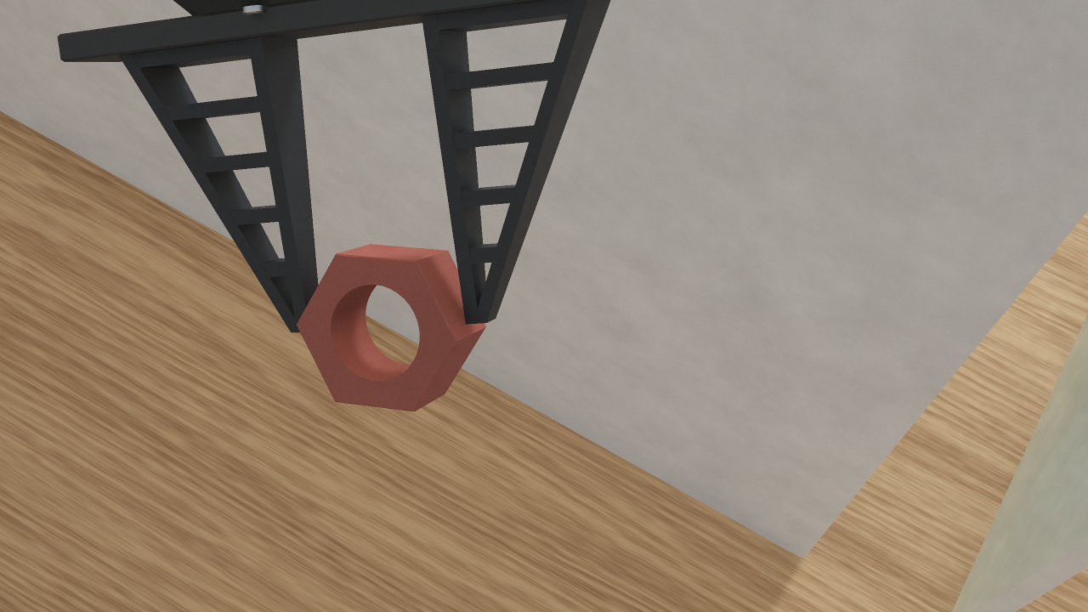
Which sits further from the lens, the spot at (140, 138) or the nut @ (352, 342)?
The spot at (140, 138)
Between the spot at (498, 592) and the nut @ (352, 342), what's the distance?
1.12 metres
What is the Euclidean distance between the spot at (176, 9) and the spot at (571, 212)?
0.37 metres
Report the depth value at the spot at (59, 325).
1.49 metres
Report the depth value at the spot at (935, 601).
1.39 metres
